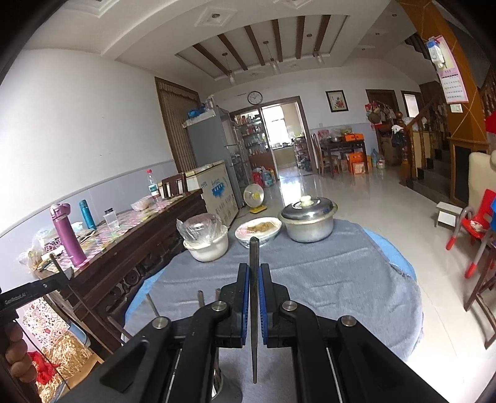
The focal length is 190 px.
Query: Grasp planning: width of the metal pot at pixel (309, 220)?
[A] 40 centimetres
[B] 20 centimetres
[C] 10 centimetres
Result: B
Query: At what distance from the camera does the dark wooden sideboard appear?
[A] 47 centimetres
[B] 9 centimetres
[C] 27 centimetres
[D] 16 centimetres
Result: A
